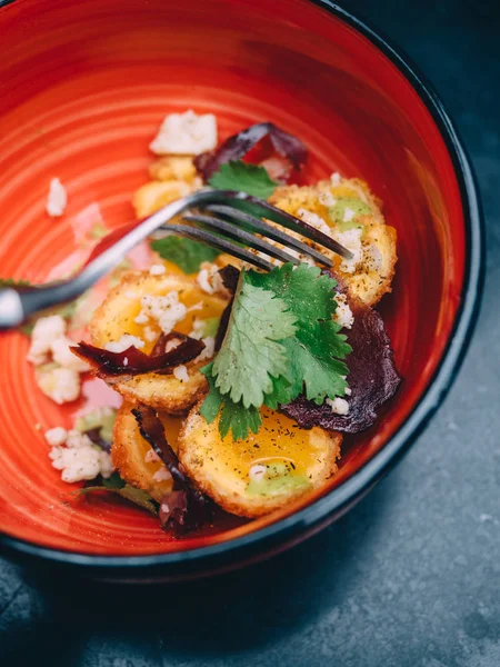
In reality, the green herb leaf @ (x=277, y=348) is 0.04 m wide.
The distance from the camera to the crumbled white cheese @ (x=186, y=135) comes out to 0.37 m.
The overall length of the green herb leaf @ (x=277, y=348) works out to 0.05 m.
The camera sees the fork tine @ (x=279, y=218) at a depth of 0.33 m.
